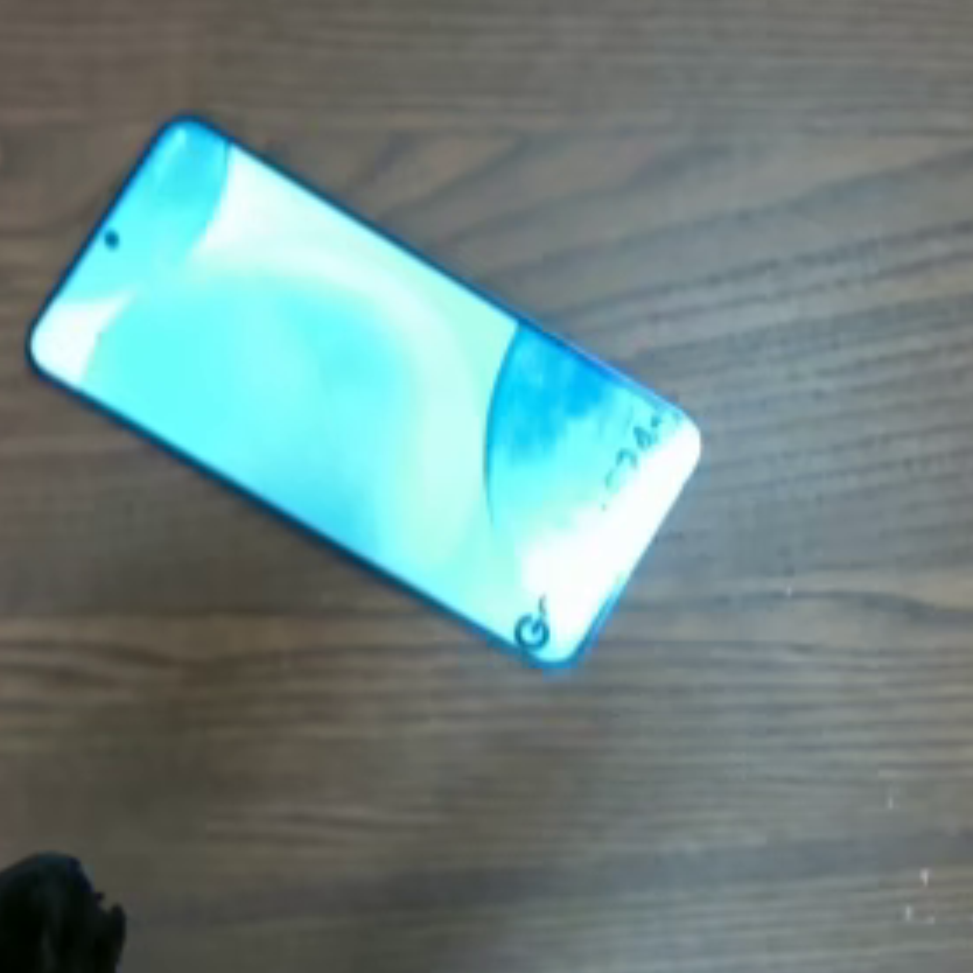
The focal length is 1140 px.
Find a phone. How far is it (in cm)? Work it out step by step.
Pixel: (271, 337)
Endpoints: (96, 231), (639, 559)
Span in pixels = √((639 - 96)² + (559 - 231)²) = 634 px
True span ≈ 15.7 cm
Depth = focal length × true span / span in pixels = 1140 × 15.7 / 634 = 28.2 cm
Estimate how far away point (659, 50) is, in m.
0.307
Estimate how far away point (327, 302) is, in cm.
28.4
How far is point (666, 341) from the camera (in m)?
0.305
